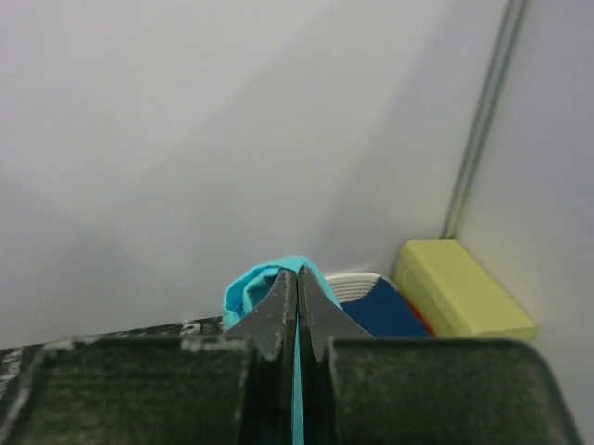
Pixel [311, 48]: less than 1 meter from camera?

yes

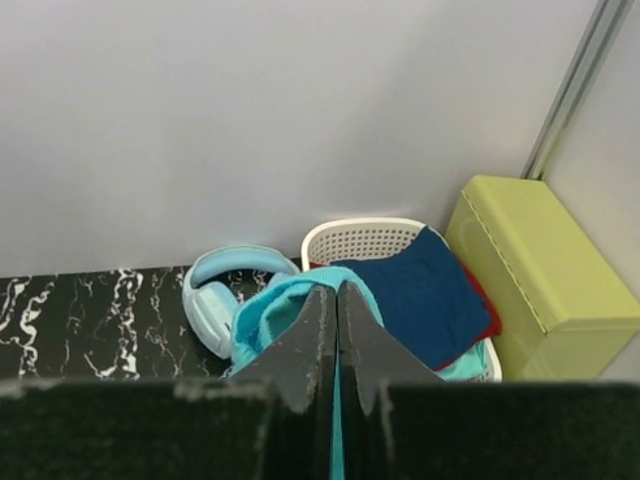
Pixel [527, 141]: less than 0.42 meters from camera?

no

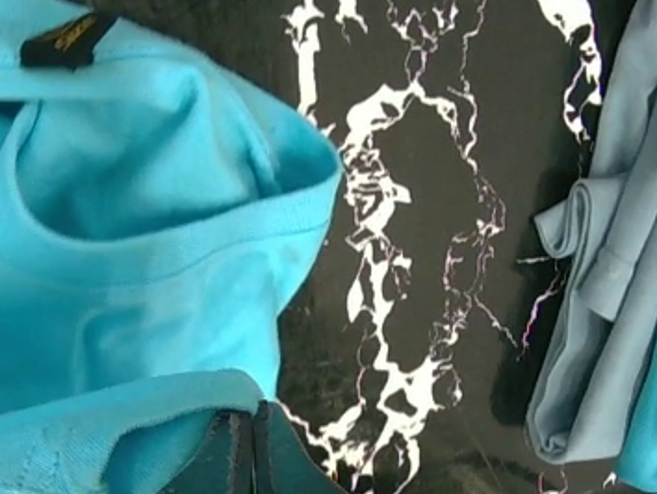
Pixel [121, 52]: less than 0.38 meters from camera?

yes

